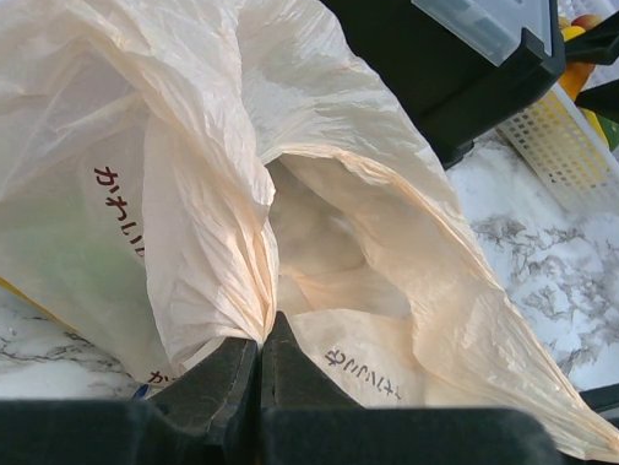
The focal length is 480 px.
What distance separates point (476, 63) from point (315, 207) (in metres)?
0.122

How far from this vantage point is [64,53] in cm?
15.8

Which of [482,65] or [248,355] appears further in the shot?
[482,65]

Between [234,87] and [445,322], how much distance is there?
0.221 m

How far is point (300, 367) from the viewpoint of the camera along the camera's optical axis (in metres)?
0.095

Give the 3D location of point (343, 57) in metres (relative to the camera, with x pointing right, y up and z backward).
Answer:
(0.016, 0.081, -0.229)

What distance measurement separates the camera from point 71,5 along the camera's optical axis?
147mm

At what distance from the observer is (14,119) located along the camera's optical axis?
17.7cm

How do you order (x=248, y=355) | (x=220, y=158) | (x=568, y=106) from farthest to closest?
(x=568, y=106)
(x=220, y=158)
(x=248, y=355)

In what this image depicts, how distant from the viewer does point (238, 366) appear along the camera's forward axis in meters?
0.095

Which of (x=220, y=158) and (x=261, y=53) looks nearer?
(x=220, y=158)

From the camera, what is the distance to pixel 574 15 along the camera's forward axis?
2.279 feet

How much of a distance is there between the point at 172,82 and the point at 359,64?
0.130 m

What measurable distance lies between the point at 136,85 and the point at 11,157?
3.41 inches

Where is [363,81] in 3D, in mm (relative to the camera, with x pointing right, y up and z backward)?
(26, 73, -240)

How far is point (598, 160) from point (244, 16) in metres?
0.522

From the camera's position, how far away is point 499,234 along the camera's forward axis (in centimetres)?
58.6

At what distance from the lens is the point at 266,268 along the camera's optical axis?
0.128 meters

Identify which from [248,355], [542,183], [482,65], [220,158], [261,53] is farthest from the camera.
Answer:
[542,183]

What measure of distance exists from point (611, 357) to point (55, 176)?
71.8 centimetres

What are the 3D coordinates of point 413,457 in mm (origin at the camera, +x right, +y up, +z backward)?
(7, -14, -30)

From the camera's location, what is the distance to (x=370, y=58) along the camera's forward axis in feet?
0.902
